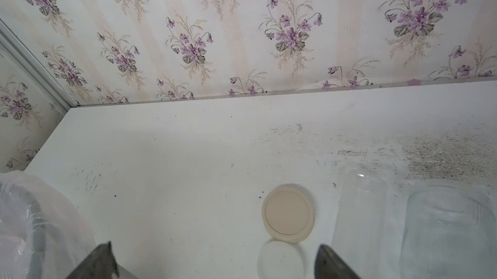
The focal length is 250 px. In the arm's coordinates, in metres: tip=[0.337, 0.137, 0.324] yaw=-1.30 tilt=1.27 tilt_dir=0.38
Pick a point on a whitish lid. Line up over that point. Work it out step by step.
Whitish lid: pixel (280, 267)
Going straight down, the gripper lands: below the picture
Error right in the picture ≈ -0.001 m
Error up in the picture ≈ 0.084 m
Picture right, in the arm's axes = (cos(yaw), sin(yaw)) = (cos(-1.30), sin(-1.30)) = (0.267, -0.964)
Picture up, in the arm's axes = (-sin(yaw), cos(yaw)) = (0.964, 0.267)
Move = error right × picture right + error up × picture up = -0.001 × (0.267, -0.964) + 0.084 × (0.964, 0.267) = (0.081, 0.023) m
Target = tip + move = (0.337, 0.137) + (0.081, 0.023) = (0.418, 0.160) m
Distance to move = √(0.081² + 0.023²) = 0.084 m
Lined up already (within 0.02 m)? 0.084 ≥ 0.02, so no
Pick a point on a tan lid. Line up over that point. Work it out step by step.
Tan lid: pixel (288, 213)
Going straight down, the gripper lands: below the picture
Error right in the picture ≈ 0.025 m
Error up in the picture ≈ 0.155 m
Picture right, in the arm's axes = (cos(yaw), sin(yaw)) = (cos(-1.30), sin(-1.30)) = (0.267, -0.964)
Picture up, in the arm's axes = (-sin(yaw), cos(yaw)) = (0.964, 0.267)
Move = error right × picture right + error up × picture up = 0.025 × (0.267, -0.964) + 0.155 × (0.964, 0.267) = (0.156, 0.017) m
Target = tip + move = (0.337, 0.137) + (0.156, 0.017) = (0.493, 0.154) m
Distance to move = √(0.156² + 0.017²) = 0.157 m
Lined up already (within 0.02 m)? 0.157 ≥ 0.02, so no
